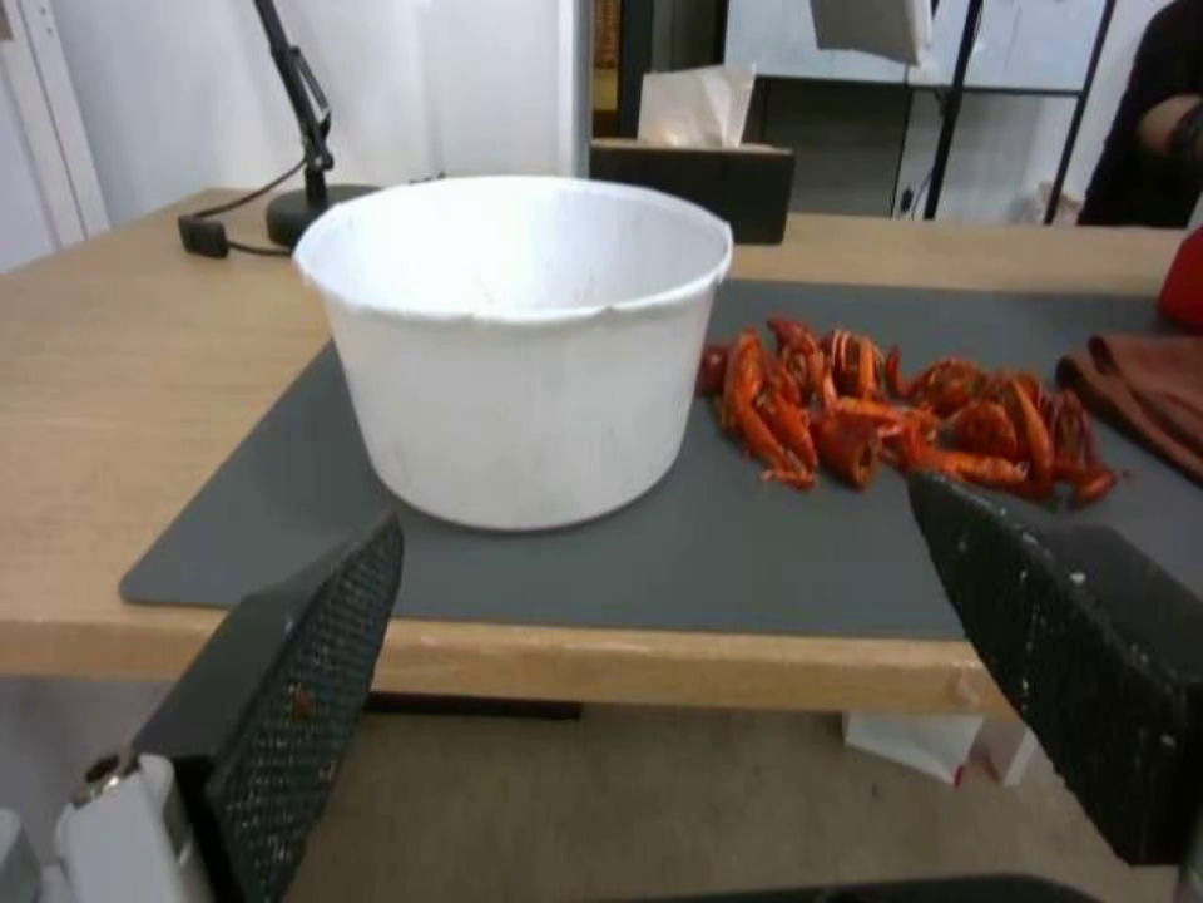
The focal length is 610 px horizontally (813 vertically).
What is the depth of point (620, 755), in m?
1.11
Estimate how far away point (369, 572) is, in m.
0.10
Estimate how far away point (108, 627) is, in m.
0.26
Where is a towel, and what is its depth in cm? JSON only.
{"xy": [1138, 380], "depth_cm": 44.1}
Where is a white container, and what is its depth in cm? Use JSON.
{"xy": [474, 334], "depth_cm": 25.3}
